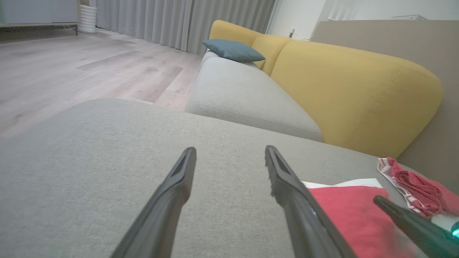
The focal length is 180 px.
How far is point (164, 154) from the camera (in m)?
0.28
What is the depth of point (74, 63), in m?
1.42
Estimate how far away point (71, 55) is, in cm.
154.9
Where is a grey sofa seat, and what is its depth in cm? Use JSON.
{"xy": [86, 165], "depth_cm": 22.7}
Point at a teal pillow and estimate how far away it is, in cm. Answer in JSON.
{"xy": [233, 50], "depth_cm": 157.5}
